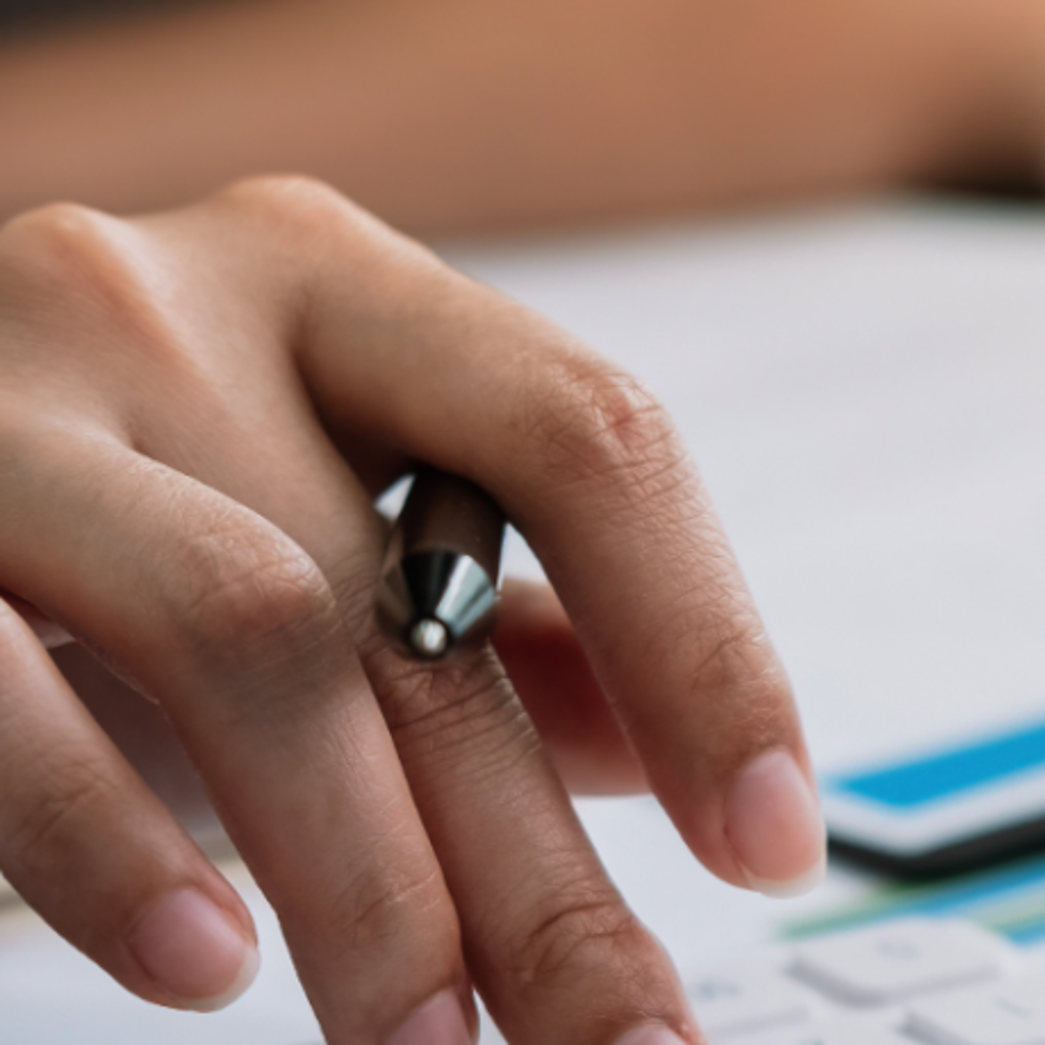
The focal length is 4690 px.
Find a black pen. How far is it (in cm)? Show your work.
Pixel: (442, 565)
Endpoints: (429, 659), (454, 474)
Apparent size = √((454 − 429)² + (659 − 474)²) = 187 px
True size ≈ 1.5 cm
Depth = focal length × true size / apparent size = 4690 × 1.5 / 187 = 37.6 cm
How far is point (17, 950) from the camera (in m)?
0.42
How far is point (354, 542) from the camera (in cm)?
38.8
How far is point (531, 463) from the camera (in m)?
0.38
